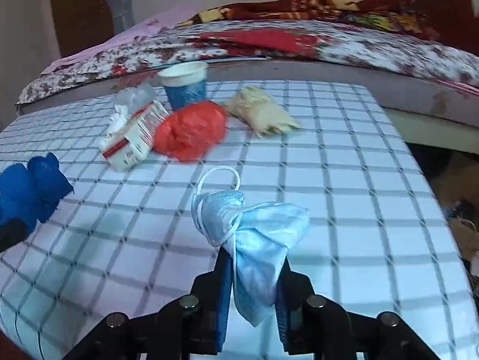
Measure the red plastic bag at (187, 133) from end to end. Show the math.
True size ~ 8.9 cm
Edge pixels: (163, 154), (221, 106)
Apparent size = sqrt((221 - 163)**2 + (154 - 106)**2) = 75 px
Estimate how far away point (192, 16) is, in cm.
118.7
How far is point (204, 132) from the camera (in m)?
0.26
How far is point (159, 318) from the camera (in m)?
0.07
